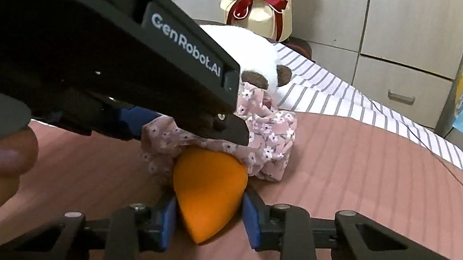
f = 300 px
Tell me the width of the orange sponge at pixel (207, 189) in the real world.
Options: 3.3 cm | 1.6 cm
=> 3.3 cm
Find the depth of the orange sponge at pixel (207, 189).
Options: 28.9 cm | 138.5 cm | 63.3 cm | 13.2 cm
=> 13.2 cm
